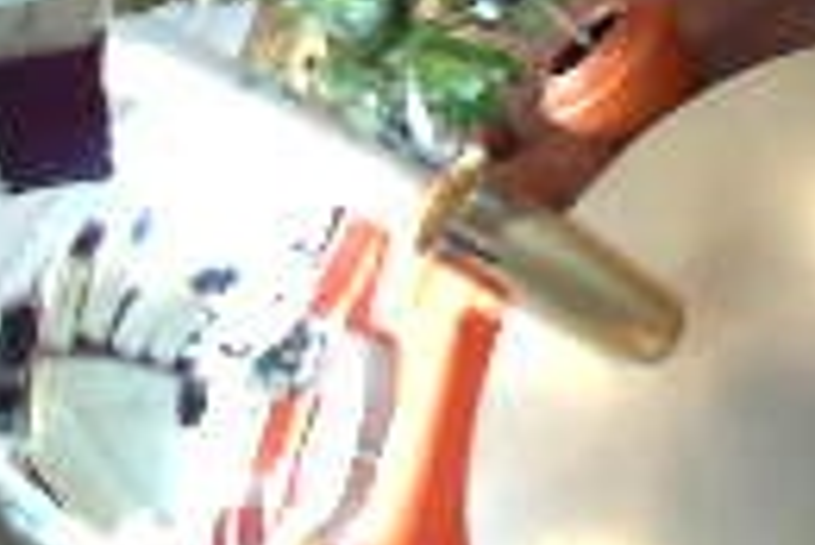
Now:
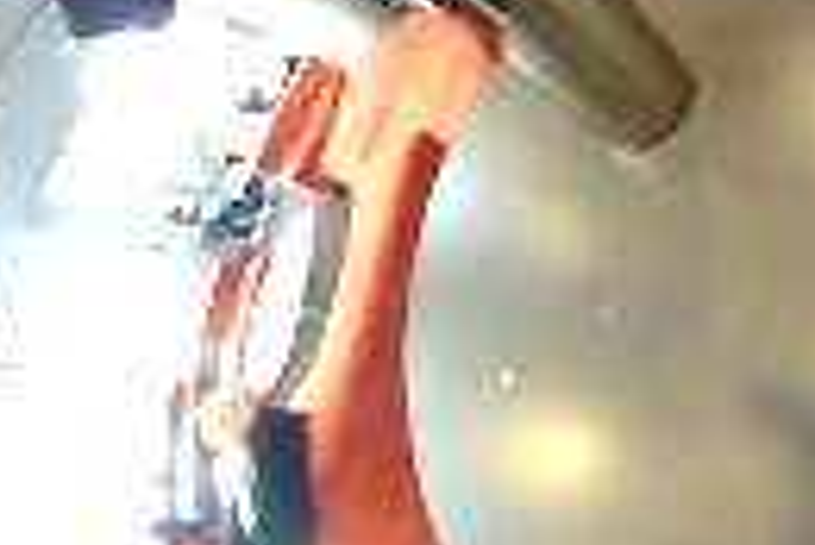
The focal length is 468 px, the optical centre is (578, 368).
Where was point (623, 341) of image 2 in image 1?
[642, 515]
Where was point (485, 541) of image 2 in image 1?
out of view
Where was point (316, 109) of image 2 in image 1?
[362, 262]
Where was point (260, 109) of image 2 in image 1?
[306, 253]
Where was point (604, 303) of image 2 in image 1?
[627, 485]
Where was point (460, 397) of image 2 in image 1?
out of view
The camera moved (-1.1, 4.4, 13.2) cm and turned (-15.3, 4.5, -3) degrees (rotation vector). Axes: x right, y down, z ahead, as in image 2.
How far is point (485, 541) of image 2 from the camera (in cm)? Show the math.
Same point in image 1: out of view, so can't triangulate
Estimated depth ≈ 40.9 cm
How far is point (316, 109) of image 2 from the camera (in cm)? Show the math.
Same point in image 1: (362, 262)
Lens distortion: too large to triangulate
Estimated depth ≈ 248.8 cm
